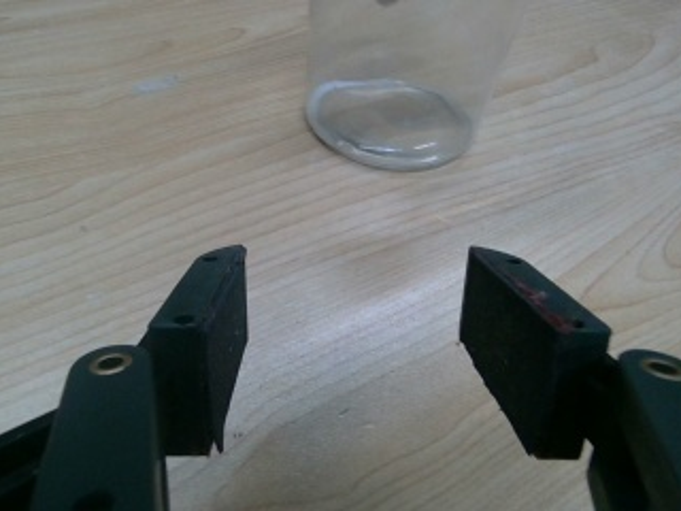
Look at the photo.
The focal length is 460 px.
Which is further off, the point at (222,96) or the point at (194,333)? The point at (222,96)
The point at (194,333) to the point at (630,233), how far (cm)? 17.9 cm
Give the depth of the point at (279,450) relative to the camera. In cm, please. 12.0 cm
